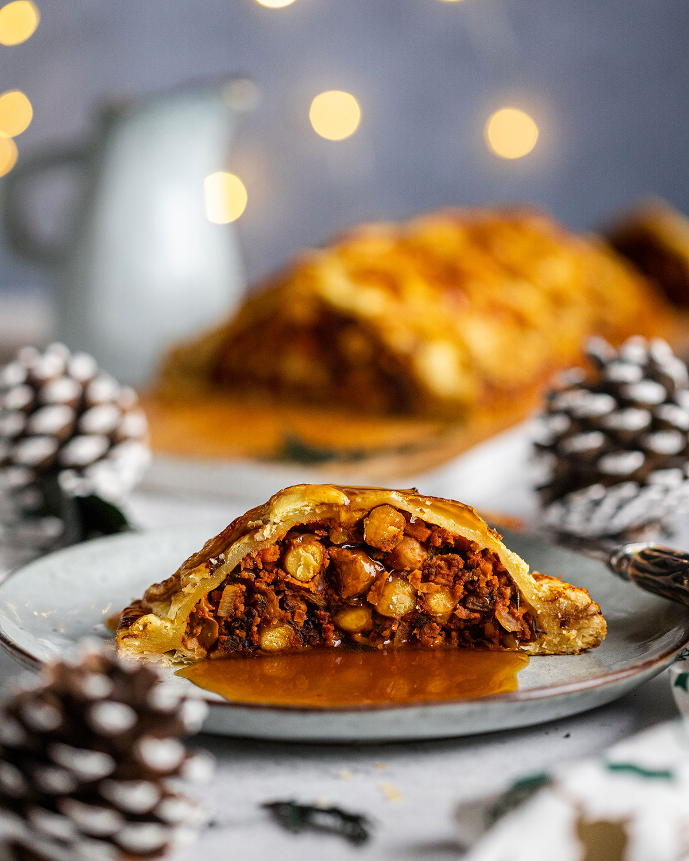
how long the slice of vegetable wellington at x=358, y=585 is? Use cm. Answer in a sentence.
=> The longest visible dimension of the slice of vegetable wellington at x=358, y=585 is 12.4 cm.
Next: the whole wellington loaf at x=425, y=315 or the slice of vegetable wellington at x=358, y=585, which is closer to the camera? Answer in a sentence.
=> Between the whole wellington loaf at x=425, y=315 and the slice of vegetable wellington at x=358, y=585, the one more in the foreground is the slice of vegetable wellington.
